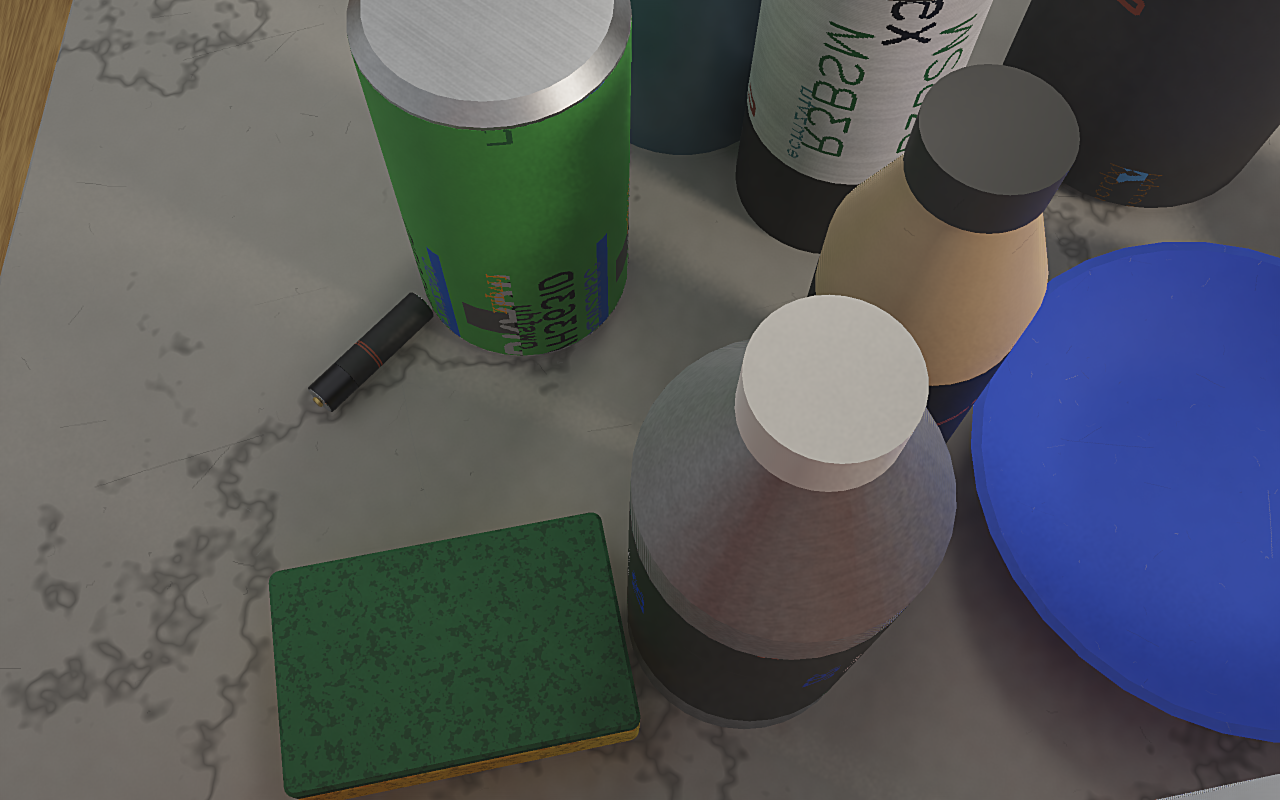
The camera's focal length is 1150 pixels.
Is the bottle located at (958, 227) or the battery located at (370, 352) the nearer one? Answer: The bottle.
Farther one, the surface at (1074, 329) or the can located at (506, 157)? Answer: The surface at (1074, 329).
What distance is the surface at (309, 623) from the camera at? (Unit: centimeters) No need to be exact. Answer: 30 cm.
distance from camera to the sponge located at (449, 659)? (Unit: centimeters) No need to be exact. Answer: 30 cm.
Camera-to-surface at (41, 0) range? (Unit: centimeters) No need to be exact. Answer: 137 cm.
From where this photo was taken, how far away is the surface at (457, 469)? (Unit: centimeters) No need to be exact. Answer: 35 cm.
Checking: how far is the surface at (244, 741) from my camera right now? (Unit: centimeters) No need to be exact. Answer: 31 cm.
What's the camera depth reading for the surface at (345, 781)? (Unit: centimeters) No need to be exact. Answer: 28 cm.
